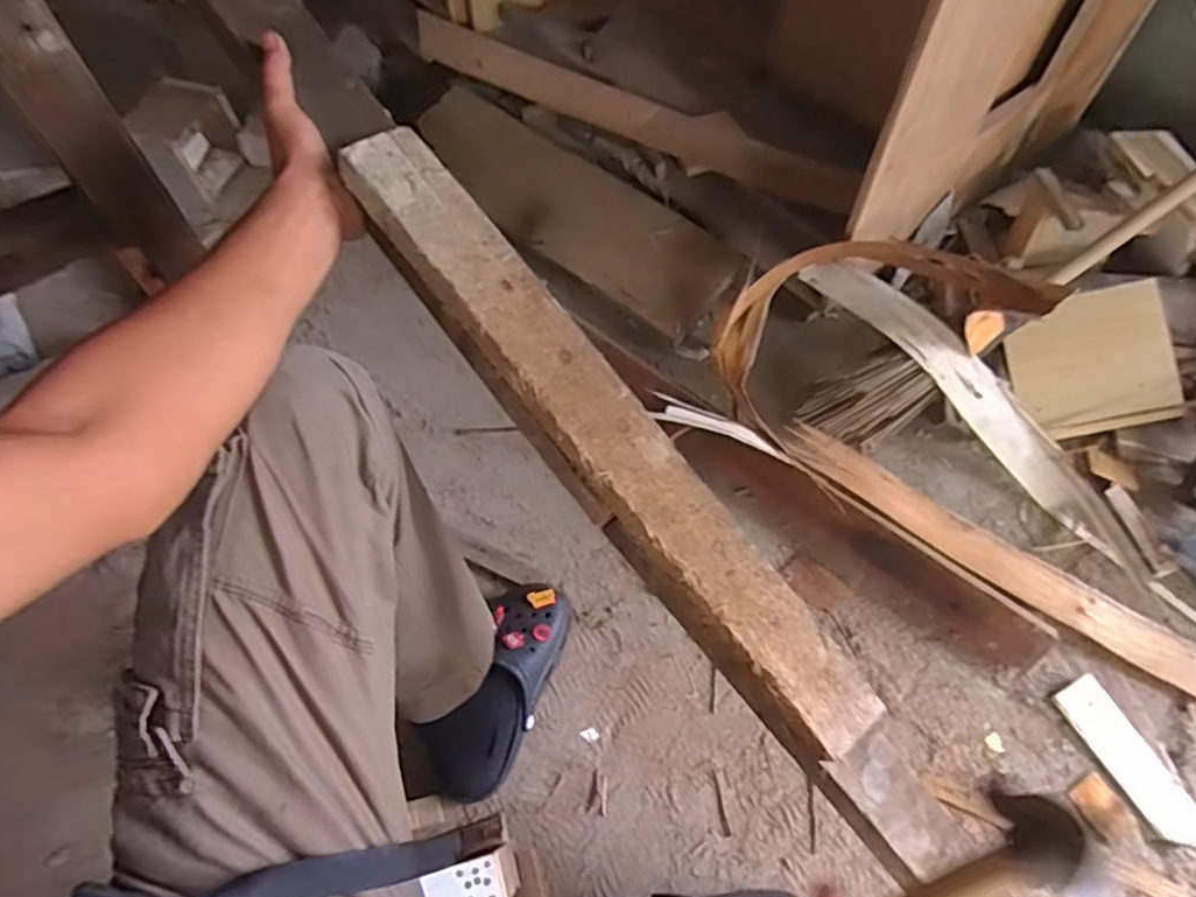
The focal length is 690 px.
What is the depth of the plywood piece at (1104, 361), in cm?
99.8
